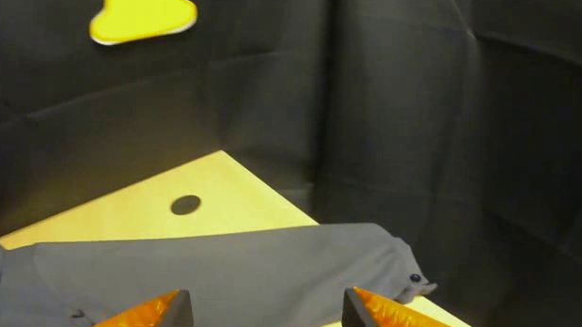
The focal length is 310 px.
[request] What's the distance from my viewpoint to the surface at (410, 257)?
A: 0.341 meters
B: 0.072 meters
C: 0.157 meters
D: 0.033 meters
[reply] A
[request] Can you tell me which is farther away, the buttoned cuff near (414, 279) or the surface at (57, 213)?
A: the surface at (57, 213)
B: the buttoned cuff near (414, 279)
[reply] A
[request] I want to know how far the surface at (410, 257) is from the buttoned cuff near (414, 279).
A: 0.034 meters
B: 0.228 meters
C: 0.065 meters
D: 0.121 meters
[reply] A
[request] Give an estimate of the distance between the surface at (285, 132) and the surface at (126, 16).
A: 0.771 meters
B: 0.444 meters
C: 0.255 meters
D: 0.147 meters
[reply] B
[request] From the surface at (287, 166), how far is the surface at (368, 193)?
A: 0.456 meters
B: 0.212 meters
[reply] B
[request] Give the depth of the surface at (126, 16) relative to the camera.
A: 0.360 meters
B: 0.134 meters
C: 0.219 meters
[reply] A
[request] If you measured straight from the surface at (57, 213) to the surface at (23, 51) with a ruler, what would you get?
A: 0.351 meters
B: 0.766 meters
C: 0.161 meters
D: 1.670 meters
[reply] A
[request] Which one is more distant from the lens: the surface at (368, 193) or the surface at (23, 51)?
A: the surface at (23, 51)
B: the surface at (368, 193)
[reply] B
